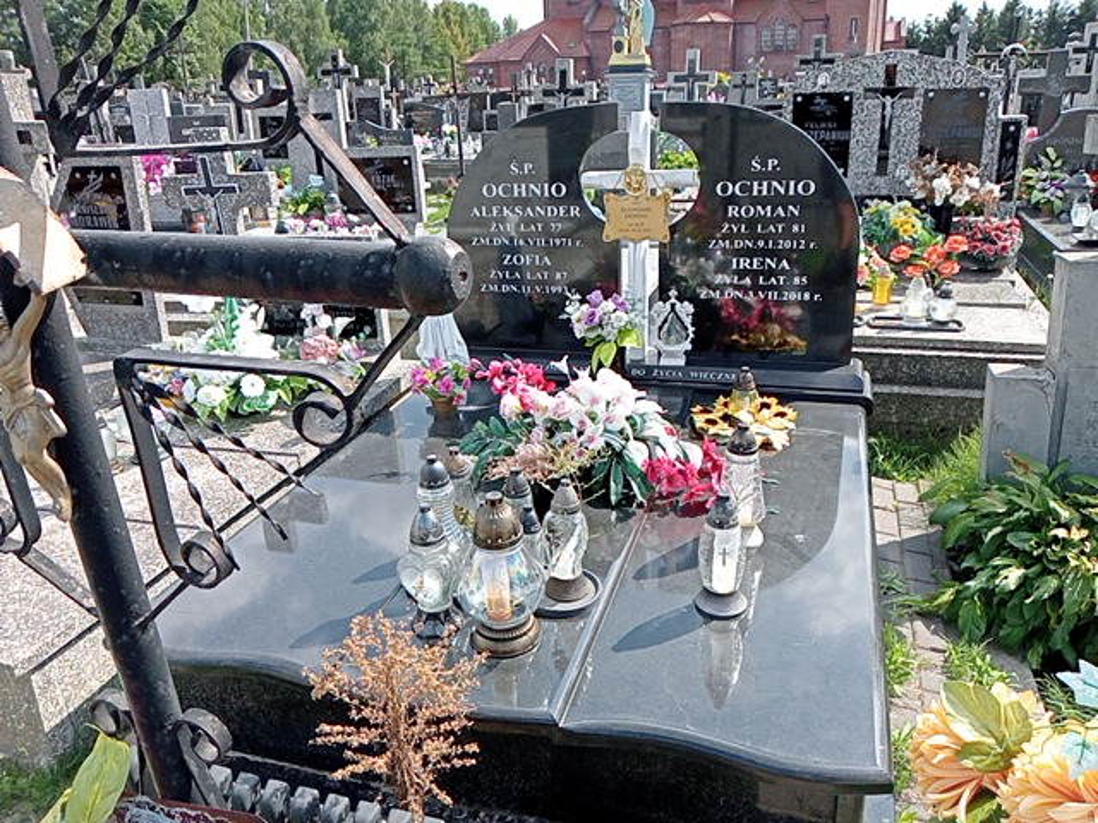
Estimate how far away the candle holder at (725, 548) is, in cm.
198.4
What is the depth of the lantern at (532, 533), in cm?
215.9
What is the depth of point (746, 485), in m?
2.167
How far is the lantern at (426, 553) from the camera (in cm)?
192.3
